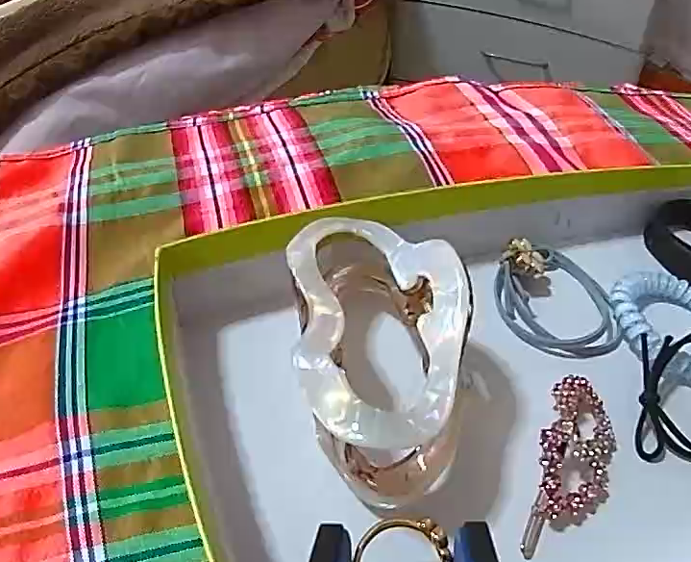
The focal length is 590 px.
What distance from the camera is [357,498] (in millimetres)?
151

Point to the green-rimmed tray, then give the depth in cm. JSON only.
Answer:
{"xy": [179, 400], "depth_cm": 14.4}

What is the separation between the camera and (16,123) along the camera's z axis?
39.5 centimetres

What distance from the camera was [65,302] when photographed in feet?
0.675

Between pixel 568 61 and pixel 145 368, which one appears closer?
pixel 145 368

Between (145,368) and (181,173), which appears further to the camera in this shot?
(181,173)

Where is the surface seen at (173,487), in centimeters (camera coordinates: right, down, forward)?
(-5.0, 5.6, 15.5)

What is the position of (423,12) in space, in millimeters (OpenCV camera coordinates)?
(111, -427, 858)

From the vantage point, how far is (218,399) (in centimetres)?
17.4

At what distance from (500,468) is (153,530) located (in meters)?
0.099

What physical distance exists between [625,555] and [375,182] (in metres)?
0.184

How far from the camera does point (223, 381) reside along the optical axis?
0.590ft

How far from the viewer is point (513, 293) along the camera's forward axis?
20.8cm

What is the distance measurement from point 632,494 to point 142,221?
21.2 centimetres

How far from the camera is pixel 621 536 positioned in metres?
0.141

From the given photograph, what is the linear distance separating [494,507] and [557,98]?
10.97 inches

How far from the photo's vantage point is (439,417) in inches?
5.08

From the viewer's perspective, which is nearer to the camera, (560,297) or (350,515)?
(350,515)
